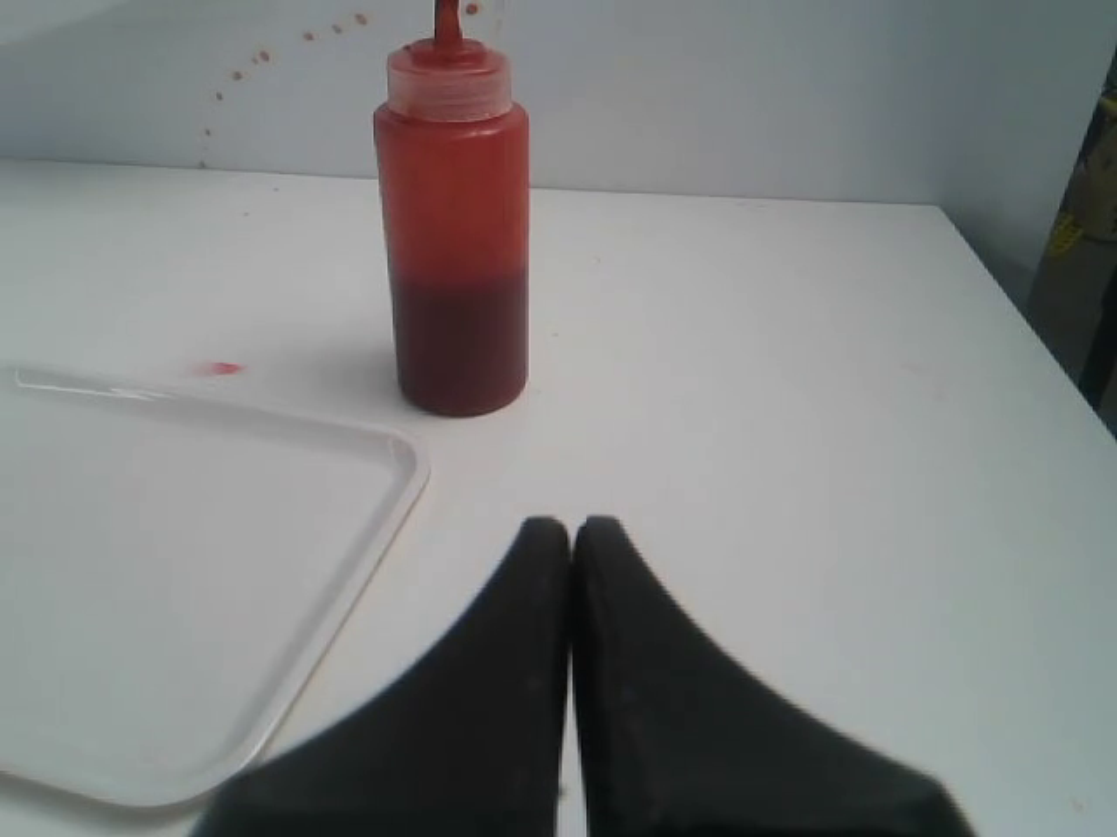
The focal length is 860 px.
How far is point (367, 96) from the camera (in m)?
0.69
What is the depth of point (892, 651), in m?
0.33
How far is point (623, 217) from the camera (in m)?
0.68
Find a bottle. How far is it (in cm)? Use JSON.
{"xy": [447, 129], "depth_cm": 36.9}
